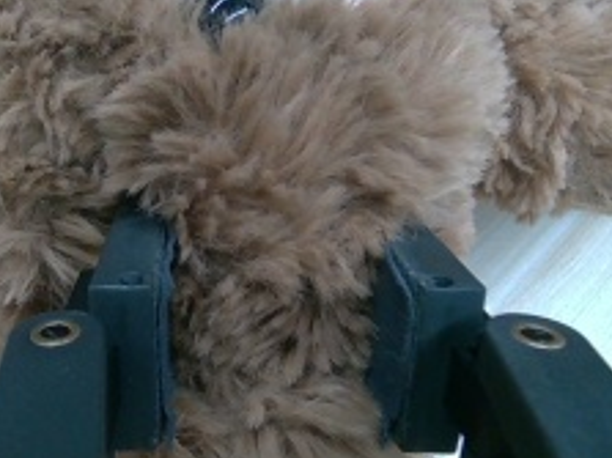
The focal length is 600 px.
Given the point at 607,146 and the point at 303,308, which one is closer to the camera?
the point at 303,308

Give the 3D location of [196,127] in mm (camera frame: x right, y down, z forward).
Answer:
(-17, -16, 90)

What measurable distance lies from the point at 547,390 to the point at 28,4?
0.089 meters

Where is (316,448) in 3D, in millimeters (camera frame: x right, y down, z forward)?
(1, 33, 91)

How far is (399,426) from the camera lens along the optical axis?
0.088 meters

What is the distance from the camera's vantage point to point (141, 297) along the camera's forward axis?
7.4 cm

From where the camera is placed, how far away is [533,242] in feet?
0.764

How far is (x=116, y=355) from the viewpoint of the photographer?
0.075m

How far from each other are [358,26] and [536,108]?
9.2 cm

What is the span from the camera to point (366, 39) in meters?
0.098

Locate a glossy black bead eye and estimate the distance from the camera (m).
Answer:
[226, 6], 0.095 m

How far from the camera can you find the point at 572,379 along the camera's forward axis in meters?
0.069

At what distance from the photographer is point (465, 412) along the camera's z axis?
0.265 feet

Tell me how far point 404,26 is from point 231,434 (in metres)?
0.072

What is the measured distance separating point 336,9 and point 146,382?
6.5cm

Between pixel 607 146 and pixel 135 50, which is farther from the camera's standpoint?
pixel 607 146

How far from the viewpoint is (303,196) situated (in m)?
0.091
